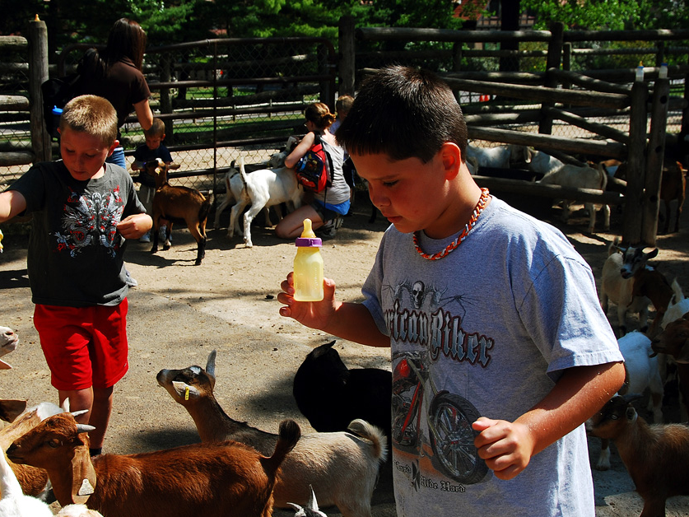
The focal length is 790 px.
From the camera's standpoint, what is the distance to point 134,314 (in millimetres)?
6378

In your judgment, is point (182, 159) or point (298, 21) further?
point (298, 21)

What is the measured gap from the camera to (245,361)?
215 inches

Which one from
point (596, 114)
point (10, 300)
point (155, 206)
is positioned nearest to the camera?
point (10, 300)

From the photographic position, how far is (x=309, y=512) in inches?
104

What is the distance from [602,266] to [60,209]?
601 centimetres

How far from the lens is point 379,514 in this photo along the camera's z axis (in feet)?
12.4

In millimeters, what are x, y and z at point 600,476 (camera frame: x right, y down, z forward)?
(1323, 1127, 4178)

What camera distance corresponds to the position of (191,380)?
3.66m

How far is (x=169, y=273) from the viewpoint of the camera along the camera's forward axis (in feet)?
25.1

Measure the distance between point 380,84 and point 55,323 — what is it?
92.5 inches

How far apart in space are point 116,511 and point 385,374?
5.40 feet

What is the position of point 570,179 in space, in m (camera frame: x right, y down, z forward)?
(2.84, -0.99, 10.07)

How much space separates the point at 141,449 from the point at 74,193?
1501mm

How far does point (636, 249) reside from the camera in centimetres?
612

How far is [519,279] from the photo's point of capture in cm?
165

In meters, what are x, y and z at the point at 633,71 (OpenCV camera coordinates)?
(4.90, -3.18, 13.63)

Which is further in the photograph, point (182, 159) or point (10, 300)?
point (182, 159)

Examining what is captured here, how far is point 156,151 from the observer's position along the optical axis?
335 inches

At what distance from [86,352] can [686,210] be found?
951 centimetres

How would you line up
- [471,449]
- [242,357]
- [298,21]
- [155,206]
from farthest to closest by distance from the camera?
[298,21] > [155,206] > [242,357] > [471,449]

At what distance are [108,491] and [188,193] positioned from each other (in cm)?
543
